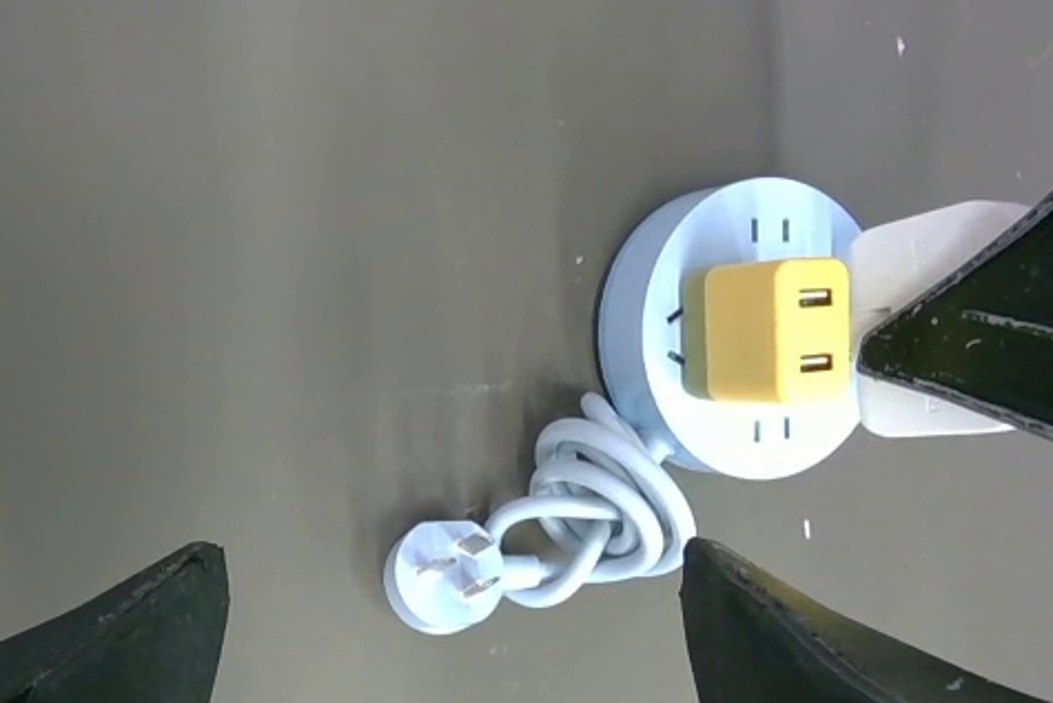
### If this image loads line by line from the top down, which of the yellow adapter @ (x=761, y=322) or the plug @ (x=446, y=562) appears on screen first?
the yellow adapter

### If this shot were printed on clear film and looked at from the front, would the yellow adapter @ (x=761, y=322) appear on the left or right of the plug @ (x=446, y=562)?
right

### To centre the yellow adapter @ (x=761, y=322) in the next shot, should the wrist yaw left or right?
right

